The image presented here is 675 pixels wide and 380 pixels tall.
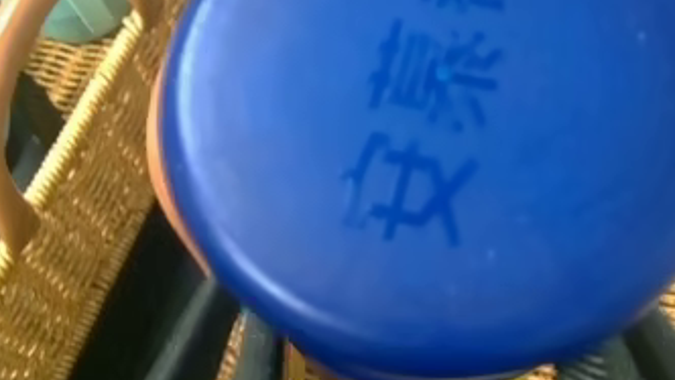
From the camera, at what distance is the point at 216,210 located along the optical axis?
0.061 metres

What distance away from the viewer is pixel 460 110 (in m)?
0.062

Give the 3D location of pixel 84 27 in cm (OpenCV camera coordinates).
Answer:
(-12.9, -8.2, 35.4)

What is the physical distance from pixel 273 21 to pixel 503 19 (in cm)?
2.2

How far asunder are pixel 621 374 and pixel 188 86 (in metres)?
0.062

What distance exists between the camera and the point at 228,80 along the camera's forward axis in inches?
2.58

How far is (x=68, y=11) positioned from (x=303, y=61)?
0.314 m

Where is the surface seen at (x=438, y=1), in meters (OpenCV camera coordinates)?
(0.010, -0.018, 0.067)

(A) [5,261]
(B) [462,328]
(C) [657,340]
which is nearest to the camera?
(B) [462,328]

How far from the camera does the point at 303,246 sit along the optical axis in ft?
0.194

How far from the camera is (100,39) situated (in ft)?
1.203

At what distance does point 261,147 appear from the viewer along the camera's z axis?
6.3 centimetres

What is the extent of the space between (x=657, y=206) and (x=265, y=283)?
0.036 m

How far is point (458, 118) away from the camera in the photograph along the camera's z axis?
0.204 ft

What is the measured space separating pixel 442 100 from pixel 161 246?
0.261m

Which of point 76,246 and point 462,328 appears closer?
point 462,328

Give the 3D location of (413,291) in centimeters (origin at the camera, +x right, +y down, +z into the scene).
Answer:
(0.7, 0.9, 5.7)

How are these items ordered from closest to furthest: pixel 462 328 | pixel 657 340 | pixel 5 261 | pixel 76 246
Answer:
1. pixel 462 328
2. pixel 657 340
3. pixel 5 261
4. pixel 76 246

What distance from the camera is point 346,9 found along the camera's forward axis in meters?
0.067

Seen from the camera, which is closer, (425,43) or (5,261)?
(425,43)

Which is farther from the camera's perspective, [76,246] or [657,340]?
[76,246]

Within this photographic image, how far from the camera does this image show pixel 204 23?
0.068m

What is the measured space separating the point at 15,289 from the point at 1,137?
0.222 feet
